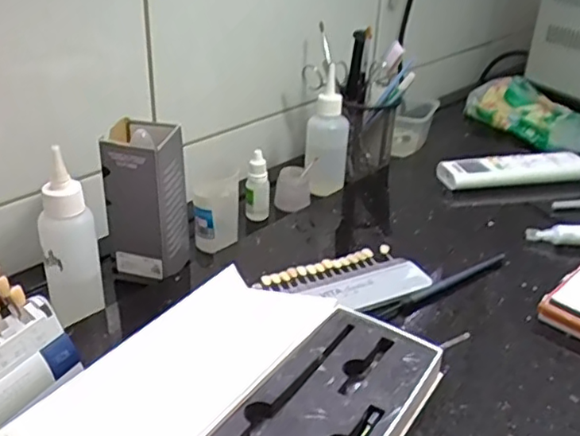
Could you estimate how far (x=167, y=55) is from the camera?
0.79m

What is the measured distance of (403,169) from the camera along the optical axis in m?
0.74

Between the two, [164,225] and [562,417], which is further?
[164,225]

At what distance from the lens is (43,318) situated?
0.39 metres

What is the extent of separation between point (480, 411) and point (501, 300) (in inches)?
4.87

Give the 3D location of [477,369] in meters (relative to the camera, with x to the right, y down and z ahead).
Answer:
(0.130, 0.105, 0.424)

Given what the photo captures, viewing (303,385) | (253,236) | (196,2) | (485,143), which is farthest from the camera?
(485,143)

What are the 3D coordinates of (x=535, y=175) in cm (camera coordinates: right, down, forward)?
(27.7, -4.8, 68.9)

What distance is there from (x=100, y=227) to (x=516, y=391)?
0.34 metres

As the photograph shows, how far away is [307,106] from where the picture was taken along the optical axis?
76.3cm

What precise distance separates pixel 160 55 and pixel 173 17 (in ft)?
0.18

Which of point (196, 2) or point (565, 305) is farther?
point (196, 2)

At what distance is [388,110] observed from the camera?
26.85 inches

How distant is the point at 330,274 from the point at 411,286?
0.07m

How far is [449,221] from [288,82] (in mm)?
261

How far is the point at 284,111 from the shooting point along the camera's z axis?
0.75m

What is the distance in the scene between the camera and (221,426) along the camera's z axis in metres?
0.35

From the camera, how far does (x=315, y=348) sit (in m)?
0.41

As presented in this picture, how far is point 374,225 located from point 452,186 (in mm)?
115

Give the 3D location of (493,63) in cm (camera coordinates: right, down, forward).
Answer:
(29.4, -22.3, 87.9)

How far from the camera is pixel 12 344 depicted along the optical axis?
375 millimetres

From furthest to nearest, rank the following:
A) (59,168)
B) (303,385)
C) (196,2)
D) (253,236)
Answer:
1. (196,2)
2. (253,236)
3. (59,168)
4. (303,385)
